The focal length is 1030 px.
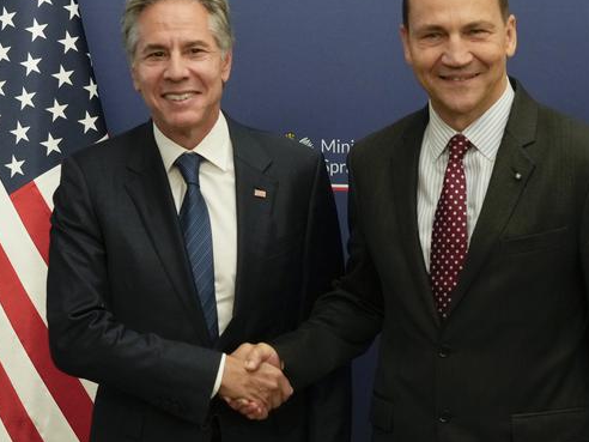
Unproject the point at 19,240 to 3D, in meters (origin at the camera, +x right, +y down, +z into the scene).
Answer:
(-0.71, 0.05, 2.74)

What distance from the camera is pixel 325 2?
289 centimetres

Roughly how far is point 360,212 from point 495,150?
30 cm

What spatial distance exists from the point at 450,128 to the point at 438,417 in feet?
1.74

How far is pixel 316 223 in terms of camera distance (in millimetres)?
2117

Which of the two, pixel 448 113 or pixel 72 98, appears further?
pixel 72 98

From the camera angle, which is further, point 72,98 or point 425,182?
point 72,98

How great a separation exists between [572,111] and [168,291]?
135cm

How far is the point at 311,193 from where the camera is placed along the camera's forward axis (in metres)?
2.12

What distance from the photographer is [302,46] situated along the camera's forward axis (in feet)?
9.54

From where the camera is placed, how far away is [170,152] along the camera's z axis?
2.08m

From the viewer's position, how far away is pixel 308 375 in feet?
6.52

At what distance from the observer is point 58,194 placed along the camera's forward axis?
6.80 feet

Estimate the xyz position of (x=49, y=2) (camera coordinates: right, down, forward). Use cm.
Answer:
(-63, -56, 273)

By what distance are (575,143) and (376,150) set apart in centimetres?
40

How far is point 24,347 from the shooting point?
2.75m

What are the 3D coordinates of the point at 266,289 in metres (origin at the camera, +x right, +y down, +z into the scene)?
(-0.05, 0.13, 2.02)

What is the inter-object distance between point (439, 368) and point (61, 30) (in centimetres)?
146

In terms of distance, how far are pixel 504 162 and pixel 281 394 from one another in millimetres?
609

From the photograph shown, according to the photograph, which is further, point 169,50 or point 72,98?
point 72,98

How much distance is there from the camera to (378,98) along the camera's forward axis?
9.48 feet
